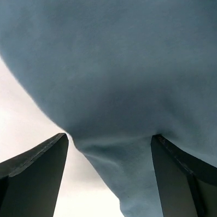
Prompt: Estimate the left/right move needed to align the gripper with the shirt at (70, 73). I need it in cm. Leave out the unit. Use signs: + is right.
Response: -2.4

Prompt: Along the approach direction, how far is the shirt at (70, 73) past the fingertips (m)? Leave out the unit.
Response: 0.023

